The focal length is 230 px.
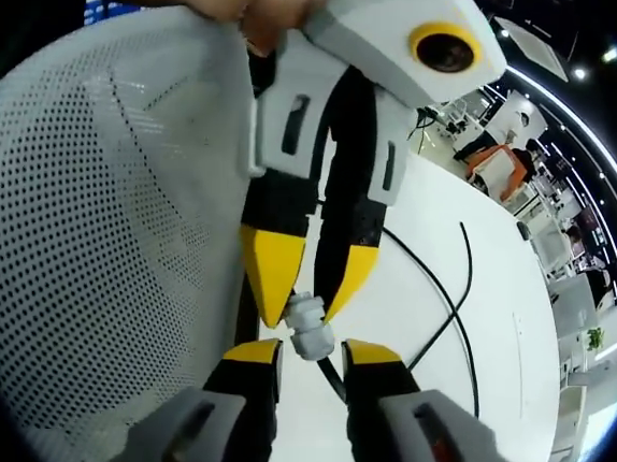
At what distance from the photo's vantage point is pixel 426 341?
0.237 meters

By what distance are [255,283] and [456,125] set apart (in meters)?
5.314

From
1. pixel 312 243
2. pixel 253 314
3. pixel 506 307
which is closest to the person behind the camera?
pixel 253 314

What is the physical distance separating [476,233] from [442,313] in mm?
304

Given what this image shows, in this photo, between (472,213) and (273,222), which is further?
(472,213)

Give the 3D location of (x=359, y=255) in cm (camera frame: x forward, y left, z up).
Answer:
(10.0, -2.3, -1.1)

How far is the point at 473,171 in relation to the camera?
93.03 inches

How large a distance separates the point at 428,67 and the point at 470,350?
366mm

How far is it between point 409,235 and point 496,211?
61.4 centimetres

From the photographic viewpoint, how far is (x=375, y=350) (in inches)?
3.47

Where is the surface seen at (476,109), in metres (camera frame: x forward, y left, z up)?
(3.456, -3.670, 2.787)

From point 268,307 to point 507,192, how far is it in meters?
3.102

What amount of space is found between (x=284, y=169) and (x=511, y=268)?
2.308 feet

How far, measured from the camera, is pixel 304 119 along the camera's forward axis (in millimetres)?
72

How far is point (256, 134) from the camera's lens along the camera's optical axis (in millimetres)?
69

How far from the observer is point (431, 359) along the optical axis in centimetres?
22.4

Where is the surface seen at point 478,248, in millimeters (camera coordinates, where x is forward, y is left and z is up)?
(413, -390, -35)

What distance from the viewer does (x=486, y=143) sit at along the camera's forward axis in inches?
105.00

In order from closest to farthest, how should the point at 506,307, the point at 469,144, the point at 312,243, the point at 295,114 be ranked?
the point at 295,114 < the point at 312,243 < the point at 506,307 < the point at 469,144

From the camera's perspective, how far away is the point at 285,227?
0.077m

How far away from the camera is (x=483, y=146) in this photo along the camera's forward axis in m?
2.741

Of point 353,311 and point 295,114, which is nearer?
point 295,114

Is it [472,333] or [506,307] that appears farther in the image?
[506,307]
